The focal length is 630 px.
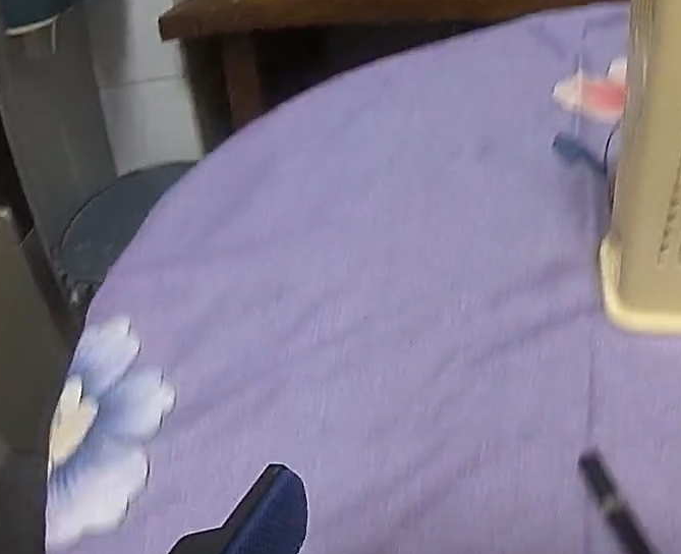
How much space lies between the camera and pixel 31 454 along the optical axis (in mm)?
1101

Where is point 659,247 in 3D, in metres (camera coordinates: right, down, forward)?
(0.118, -0.012, 0.212)

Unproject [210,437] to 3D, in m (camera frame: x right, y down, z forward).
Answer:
(-0.050, 0.057, 0.224)

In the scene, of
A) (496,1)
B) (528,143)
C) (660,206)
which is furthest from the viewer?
(496,1)

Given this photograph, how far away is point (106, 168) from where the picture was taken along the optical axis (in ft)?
3.26

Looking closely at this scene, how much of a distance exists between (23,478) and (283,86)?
85.8 cm

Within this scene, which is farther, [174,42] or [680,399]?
[174,42]

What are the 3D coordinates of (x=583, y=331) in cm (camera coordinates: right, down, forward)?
(9.7, 2.2, 23.7)

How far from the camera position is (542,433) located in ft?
0.67

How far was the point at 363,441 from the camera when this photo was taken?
0.21 meters

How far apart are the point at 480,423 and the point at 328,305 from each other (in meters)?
0.09

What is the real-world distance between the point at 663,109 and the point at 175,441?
0.675ft

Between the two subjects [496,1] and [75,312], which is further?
[75,312]

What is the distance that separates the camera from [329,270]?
0.29 m

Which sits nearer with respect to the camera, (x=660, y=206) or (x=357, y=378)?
(x=660, y=206)

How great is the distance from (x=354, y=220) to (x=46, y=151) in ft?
2.24

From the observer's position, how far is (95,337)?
0.28m

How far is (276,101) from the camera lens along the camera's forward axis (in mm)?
928

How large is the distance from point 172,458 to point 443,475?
3.88 inches

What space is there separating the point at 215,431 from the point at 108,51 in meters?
0.85

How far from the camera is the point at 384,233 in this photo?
0.30m

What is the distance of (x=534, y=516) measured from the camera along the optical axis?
7.07 inches

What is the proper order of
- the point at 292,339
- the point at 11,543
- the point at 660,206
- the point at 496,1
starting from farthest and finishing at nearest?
the point at 11,543
the point at 496,1
the point at 292,339
the point at 660,206
